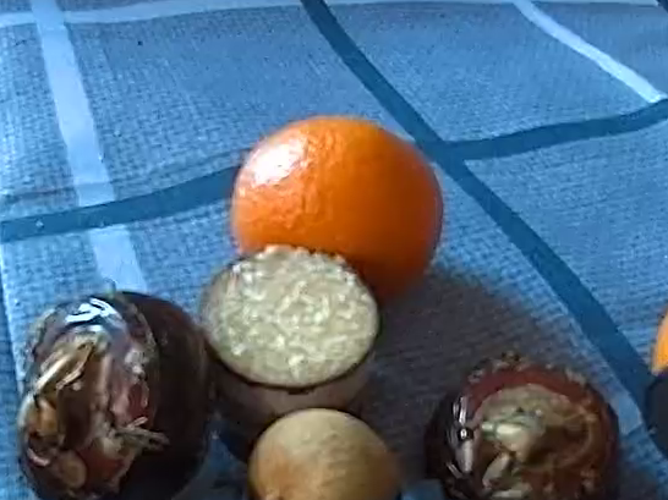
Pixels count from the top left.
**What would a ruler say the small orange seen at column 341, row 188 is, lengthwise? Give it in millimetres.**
45

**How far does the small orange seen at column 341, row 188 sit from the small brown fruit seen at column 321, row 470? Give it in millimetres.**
61

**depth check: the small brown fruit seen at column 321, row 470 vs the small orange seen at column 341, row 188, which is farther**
small orange

